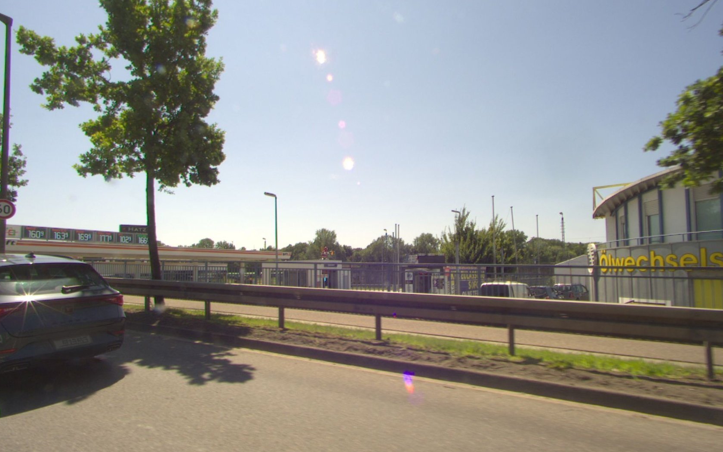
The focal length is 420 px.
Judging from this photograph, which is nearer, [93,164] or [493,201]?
[93,164]

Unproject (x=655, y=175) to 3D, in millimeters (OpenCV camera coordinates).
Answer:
(11902, -1961, 16861)

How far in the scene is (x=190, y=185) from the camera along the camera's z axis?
11.2 m

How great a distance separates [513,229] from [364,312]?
2462cm

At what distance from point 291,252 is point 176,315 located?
47592 mm

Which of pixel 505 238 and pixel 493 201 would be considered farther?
pixel 505 238

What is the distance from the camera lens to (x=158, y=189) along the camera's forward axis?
10125 millimetres

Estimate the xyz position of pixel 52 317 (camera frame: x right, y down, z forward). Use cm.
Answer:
(-321, 91, 444)

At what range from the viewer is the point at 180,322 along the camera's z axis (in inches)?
308

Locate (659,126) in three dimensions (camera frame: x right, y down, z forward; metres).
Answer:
(4.04, -1.29, 5.66)

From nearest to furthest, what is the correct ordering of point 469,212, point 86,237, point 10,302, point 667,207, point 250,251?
point 10,302
point 667,207
point 469,212
point 86,237
point 250,251

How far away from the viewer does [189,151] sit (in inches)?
374

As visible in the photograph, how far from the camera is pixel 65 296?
462 cm

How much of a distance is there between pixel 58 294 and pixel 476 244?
85.9 feet

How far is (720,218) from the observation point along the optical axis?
15353 millimetres

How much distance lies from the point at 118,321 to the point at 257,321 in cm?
373

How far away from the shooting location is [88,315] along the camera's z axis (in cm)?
477

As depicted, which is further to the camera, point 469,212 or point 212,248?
point 212,248

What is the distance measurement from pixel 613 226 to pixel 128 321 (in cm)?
2318

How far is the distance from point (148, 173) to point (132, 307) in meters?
5.44

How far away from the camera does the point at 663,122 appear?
220 inches

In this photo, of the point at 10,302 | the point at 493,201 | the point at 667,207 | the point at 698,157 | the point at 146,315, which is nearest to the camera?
the point at 10,302

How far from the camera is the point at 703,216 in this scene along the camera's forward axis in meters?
15.9
